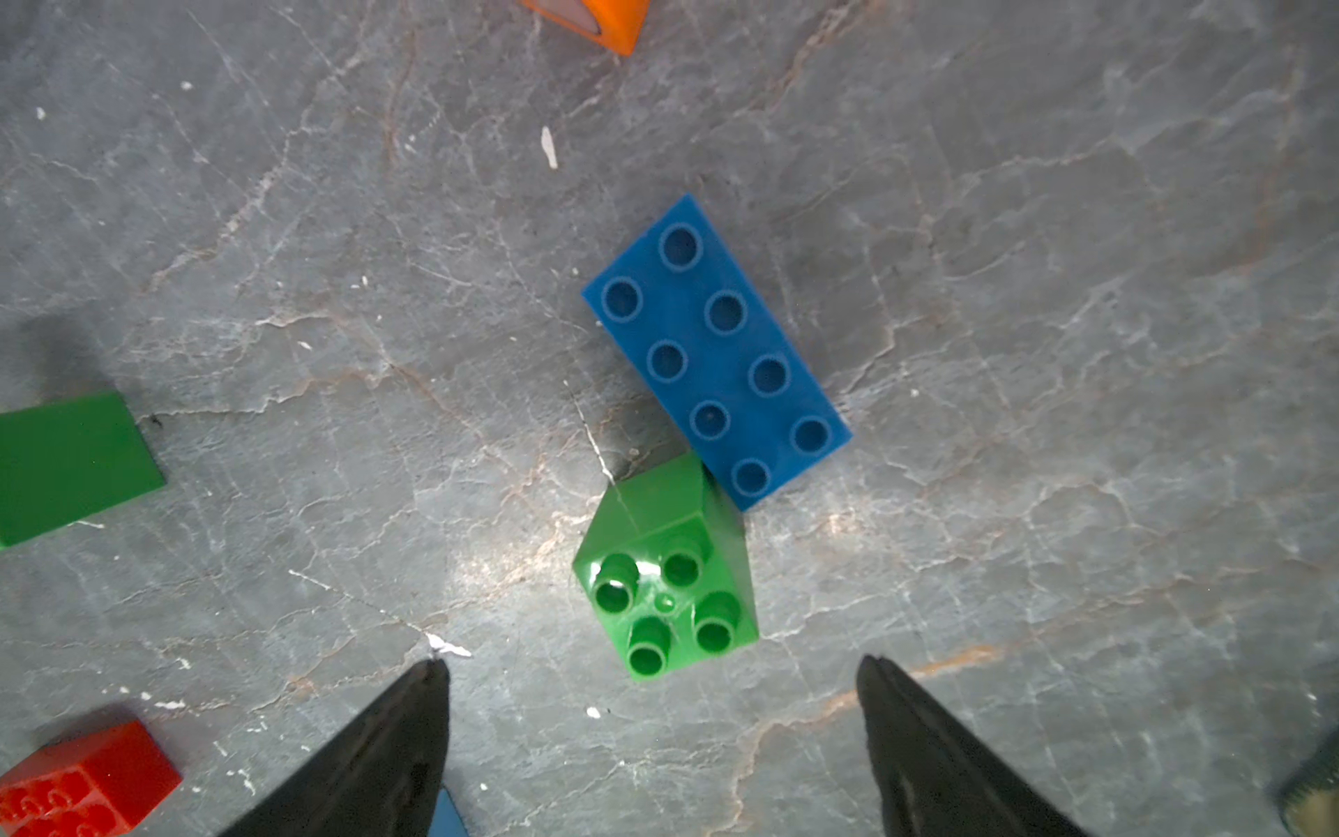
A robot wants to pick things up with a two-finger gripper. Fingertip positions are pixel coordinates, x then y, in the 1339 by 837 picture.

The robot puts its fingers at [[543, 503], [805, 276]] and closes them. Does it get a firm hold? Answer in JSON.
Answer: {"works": true}

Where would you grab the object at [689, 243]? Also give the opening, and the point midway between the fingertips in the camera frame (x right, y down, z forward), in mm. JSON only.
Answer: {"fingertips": [[575, 525], [849, 368]], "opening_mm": 80, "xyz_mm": [12, 8, 120]}

